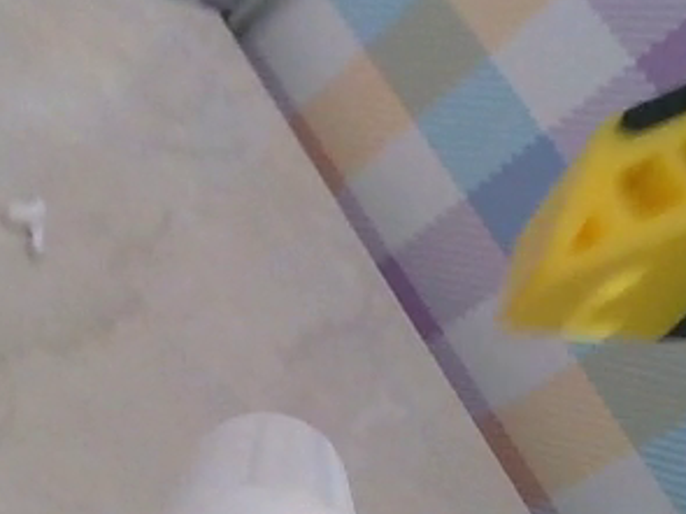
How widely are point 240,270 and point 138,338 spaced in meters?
0.14

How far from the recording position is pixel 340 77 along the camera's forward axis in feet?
3.00

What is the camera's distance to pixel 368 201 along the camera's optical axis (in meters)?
0.90

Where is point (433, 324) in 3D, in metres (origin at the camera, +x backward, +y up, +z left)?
(-0.866, -0.065, -0.083)

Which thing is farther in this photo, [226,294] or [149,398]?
[226,294]

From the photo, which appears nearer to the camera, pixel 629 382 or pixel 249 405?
pixel 249 405

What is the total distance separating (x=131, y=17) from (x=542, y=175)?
0.37 metres

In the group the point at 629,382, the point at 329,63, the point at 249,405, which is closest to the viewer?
the point at 249,405

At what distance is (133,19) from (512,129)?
33.7cm

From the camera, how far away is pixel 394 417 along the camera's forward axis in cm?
66.5

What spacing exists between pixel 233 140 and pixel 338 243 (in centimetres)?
12.1

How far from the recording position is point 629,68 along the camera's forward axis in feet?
2.58

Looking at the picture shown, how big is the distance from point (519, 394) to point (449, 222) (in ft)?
0.55

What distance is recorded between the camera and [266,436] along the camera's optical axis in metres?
0.09

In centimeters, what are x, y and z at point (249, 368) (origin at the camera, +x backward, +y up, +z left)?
(-56.6, -7.0, 5.9)

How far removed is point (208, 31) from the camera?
0.85 m

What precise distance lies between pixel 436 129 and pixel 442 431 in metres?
0.30

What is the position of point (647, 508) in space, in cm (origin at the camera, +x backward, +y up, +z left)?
(-77.3, -21.2, -25.5)

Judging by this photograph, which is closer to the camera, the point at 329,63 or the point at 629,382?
the point at 629,382

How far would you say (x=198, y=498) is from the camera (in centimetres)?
8.0

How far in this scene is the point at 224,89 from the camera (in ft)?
2.61

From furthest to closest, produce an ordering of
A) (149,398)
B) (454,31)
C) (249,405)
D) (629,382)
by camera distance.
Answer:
(454,31) > (629,382) > (249,405) > (149,398)

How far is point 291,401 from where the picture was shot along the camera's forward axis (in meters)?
0.58
